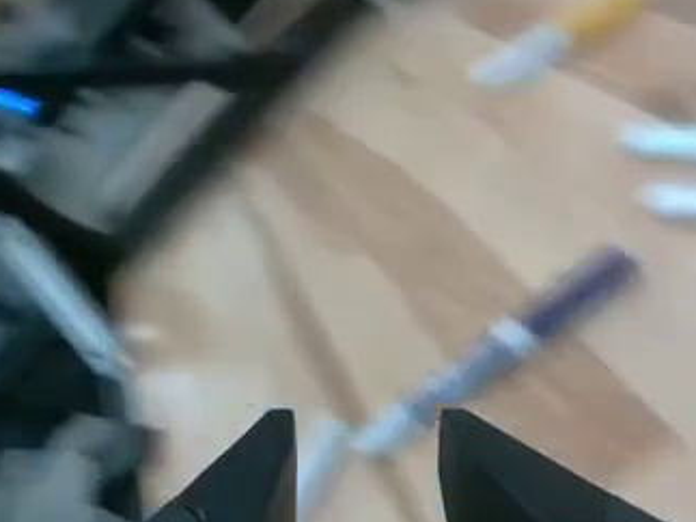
Pick the farther one: the spot at (557,119) or the spot at (263,503).
spot at (557,119)
Is the spot at (91,188) less than 30 cm out from the lens? (Y/N)
N
What's the camera's distance to the spot at (617,477) (cm)? Number only.
23.5
So how far away from us is the spot at (149,279) in this picture (cm)? Number only.
54.8
